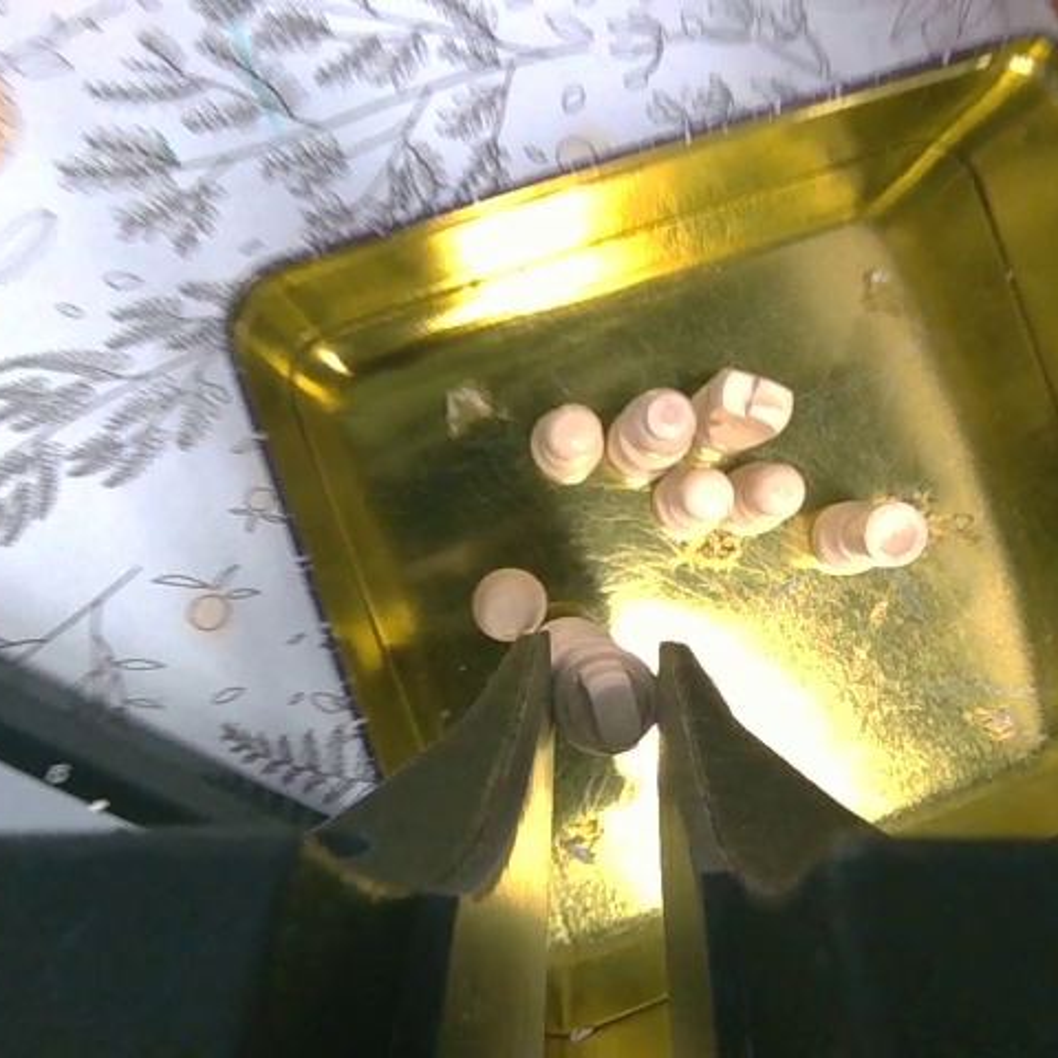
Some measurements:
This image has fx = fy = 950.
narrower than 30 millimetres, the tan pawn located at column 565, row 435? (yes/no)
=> Yes
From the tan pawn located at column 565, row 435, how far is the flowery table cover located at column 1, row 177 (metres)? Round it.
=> 0.14
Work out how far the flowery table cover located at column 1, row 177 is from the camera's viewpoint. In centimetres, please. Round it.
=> 21
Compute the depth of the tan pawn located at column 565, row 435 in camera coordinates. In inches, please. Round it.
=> 8
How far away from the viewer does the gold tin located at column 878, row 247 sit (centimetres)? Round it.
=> 22
